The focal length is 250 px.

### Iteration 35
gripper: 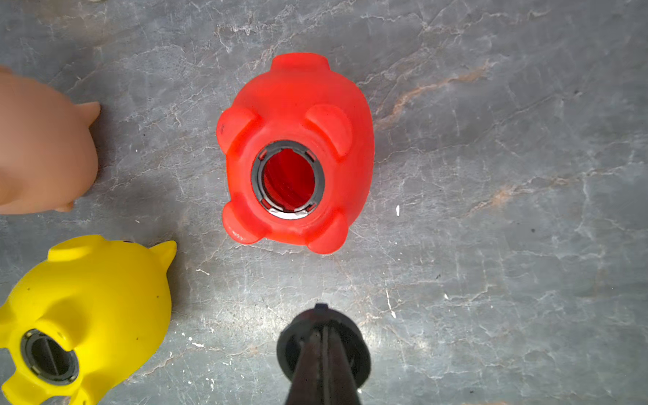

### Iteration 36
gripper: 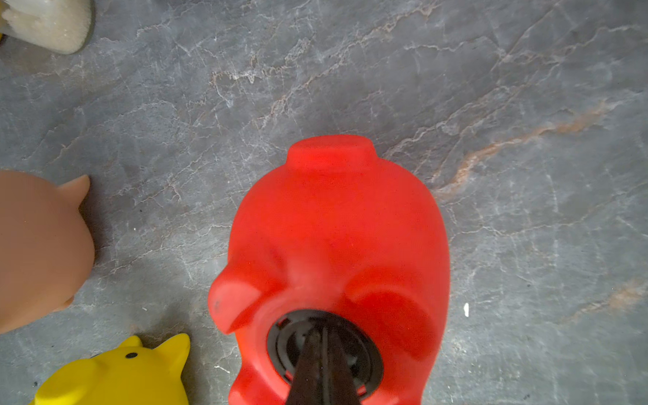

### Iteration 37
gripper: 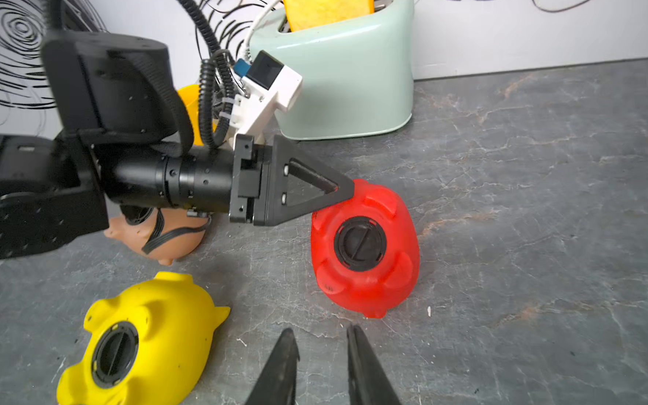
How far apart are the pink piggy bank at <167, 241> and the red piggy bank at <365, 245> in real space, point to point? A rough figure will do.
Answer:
~25 centimetres
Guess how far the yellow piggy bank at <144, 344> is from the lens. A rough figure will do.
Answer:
~20 centimetres
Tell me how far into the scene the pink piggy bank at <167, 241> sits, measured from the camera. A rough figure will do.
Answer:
~31 centimetres
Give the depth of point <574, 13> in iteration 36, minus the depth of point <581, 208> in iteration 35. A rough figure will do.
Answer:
-6 centimetres
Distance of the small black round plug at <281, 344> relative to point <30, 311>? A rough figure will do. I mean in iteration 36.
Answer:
~22 centimetres
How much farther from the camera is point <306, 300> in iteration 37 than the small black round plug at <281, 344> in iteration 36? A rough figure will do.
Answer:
20 centimetres
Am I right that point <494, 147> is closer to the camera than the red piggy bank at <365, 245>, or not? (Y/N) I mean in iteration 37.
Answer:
N
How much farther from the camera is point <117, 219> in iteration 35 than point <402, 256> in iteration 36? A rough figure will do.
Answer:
19 centimetres
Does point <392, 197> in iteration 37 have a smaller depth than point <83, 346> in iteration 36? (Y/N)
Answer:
Y
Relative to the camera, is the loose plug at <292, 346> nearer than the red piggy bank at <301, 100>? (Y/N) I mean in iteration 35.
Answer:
Y
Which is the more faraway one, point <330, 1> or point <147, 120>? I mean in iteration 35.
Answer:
point <147, 120>
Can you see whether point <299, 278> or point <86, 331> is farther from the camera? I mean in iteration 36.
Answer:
point <86, 331>
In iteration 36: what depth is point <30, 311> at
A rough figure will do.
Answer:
~18 centimetres
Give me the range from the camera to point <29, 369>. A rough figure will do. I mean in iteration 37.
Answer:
~33 centimetres
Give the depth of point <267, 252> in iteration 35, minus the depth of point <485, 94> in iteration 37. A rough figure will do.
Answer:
-15 centimetres
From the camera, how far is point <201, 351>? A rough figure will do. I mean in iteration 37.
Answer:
~24 centimetres
